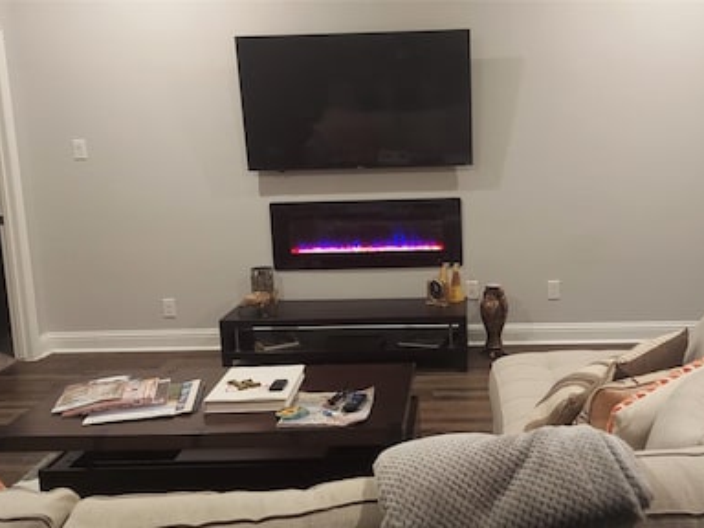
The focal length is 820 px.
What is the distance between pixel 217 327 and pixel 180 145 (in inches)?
43.8

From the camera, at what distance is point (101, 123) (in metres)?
4.93

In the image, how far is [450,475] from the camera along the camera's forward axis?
3.87 ft

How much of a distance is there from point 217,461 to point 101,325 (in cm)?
256

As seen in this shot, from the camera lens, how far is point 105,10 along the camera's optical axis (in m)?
4.79

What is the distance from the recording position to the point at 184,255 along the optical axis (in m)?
5.05

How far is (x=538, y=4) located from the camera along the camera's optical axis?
14.6 feet

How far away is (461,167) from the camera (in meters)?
4.69

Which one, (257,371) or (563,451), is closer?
(563,451)

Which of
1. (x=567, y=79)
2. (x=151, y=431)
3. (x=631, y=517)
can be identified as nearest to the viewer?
(x=631, y=517)

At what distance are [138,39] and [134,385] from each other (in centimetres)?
245

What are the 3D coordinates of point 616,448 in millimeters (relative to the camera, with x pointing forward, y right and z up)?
(1160, 383, -267)

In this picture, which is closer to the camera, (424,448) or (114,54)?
(424,448)

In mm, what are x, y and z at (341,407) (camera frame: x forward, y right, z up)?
(2833, -32, -493)

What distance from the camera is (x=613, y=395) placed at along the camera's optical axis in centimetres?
194

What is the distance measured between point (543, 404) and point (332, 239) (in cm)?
284

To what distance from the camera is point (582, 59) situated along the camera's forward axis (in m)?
4.48

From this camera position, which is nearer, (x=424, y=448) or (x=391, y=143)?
(x=424, y=448)

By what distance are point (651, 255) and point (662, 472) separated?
12.1ft

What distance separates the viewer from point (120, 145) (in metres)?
4.94

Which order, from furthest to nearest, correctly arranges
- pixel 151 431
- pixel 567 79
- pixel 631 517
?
pixel 567 79 → pixel 151 431 → pixel 631 517

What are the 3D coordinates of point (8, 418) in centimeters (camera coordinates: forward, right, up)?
(411, -163, -74)

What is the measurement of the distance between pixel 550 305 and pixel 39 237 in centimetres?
309
